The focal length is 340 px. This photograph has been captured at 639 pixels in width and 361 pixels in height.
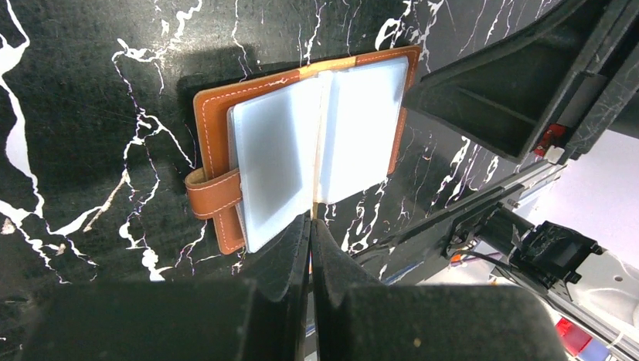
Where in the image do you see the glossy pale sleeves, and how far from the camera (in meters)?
(275, 160), 0.186 meters

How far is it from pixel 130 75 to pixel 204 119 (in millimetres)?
33

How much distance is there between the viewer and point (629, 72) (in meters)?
0.148

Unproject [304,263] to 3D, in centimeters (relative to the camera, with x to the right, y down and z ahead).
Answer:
(-0.4, 2.5, 10.2)

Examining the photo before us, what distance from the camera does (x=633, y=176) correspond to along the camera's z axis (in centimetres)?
59.8

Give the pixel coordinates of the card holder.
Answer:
(218, 119)

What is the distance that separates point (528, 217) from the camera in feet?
2.466

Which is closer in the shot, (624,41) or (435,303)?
(435,303)

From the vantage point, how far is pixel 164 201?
175mm

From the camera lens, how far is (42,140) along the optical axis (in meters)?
0.128

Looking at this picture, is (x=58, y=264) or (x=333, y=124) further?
(x=333, y=124)

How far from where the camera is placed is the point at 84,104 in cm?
13.0

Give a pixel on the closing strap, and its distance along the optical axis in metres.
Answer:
[213,193], 0.163 metres

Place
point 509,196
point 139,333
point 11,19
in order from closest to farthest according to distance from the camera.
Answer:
point 139,333, point 11,19, point 509,196

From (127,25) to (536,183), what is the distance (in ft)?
2.269

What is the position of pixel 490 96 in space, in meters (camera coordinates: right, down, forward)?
(0.097, -0.048, 0.190)

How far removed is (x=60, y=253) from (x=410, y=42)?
235 millimetres

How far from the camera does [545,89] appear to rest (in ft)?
0.560

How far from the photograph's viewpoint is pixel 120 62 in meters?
0.130

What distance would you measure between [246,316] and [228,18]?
0.473 feet
